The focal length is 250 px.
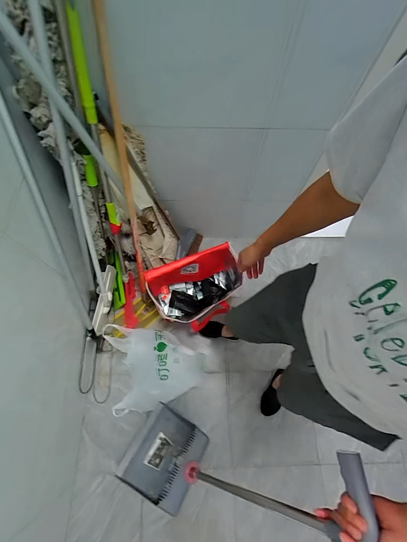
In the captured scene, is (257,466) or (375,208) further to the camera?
(257,466)

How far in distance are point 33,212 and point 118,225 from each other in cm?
28.0

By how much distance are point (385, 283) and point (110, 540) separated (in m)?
1.46

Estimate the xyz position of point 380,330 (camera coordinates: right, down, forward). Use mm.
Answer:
(185, 62, 260)

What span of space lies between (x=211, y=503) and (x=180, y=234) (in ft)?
4.38

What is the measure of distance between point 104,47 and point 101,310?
1020 mm

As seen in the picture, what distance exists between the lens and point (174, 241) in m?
1.31

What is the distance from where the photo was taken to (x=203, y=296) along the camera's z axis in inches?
53.28

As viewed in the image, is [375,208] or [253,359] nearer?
[375,208]

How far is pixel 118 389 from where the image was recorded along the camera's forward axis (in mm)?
1250

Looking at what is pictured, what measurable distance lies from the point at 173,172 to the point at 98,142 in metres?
0.47

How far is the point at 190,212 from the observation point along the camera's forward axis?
4.474 ft

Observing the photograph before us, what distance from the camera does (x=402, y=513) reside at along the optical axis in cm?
36.3

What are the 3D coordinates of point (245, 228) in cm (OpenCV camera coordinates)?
(26.4, -27.2, 157.3)

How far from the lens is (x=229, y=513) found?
1.13 meters

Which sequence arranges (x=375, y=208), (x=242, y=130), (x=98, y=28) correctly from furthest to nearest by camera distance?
(x=242, y=130) > (x=98, y=28) > (x=375, y=208)

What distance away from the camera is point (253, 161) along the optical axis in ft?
3.61

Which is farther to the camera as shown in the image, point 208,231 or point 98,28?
point 208,231

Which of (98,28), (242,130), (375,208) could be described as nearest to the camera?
(375,208)

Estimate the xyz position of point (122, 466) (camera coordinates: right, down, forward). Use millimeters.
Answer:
(-293, 713, 906)

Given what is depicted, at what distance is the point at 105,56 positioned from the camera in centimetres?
65.8

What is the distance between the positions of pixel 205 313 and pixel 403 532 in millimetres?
856

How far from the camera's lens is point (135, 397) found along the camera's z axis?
1096mm
